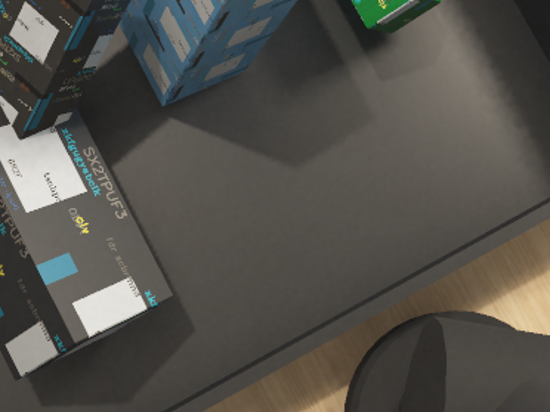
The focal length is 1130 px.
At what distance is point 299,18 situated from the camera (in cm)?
73.8

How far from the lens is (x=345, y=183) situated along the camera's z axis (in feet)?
2.38

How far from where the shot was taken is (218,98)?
0.73 meters

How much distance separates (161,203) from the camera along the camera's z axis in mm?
717

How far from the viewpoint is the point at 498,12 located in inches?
29.49

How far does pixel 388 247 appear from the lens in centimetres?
72.4

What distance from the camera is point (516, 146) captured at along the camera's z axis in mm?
738
